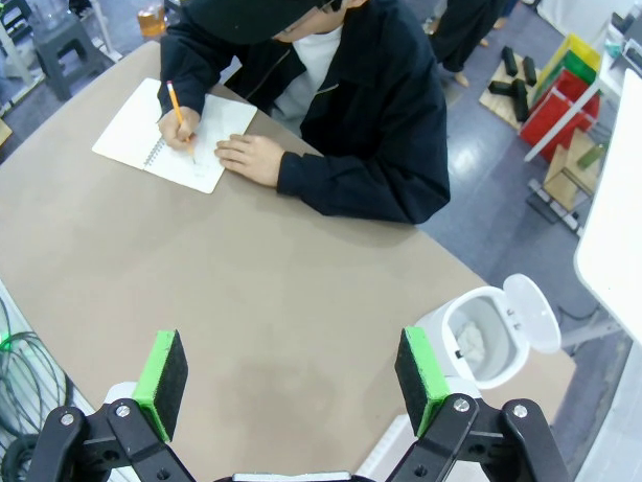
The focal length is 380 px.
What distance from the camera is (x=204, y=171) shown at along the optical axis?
25.91 inches

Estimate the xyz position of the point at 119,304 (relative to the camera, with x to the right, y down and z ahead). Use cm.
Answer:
(-32.8, 10.2, 55.7)

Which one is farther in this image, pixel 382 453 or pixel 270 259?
pixel 270 259

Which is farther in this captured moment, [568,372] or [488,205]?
[488,205]

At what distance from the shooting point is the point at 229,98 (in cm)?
72.9

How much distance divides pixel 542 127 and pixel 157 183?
2015mm

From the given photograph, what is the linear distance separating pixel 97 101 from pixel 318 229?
0.564 m

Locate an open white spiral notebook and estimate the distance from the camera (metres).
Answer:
(136, 134), 0.673 metres

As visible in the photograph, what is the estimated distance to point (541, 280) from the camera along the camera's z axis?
165.6cm

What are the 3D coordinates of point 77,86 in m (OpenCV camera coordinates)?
(-1.382, -0.887, 1.734)

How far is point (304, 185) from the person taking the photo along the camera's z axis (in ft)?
2.017

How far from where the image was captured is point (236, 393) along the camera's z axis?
53.2cm

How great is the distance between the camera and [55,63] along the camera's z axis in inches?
59.31

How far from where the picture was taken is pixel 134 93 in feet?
2.334

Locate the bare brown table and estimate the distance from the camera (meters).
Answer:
(250,291), 0.592 meters

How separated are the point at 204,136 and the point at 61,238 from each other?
33.3 centimetres

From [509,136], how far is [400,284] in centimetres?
179.3

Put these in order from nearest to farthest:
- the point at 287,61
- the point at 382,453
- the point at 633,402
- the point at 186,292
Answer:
the point at 382,453 → the point at 186,292 → the point at 287,61 → the point at 633,402

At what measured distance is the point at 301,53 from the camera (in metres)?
0.670

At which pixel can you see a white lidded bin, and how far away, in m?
[493, 328], 0.545 m
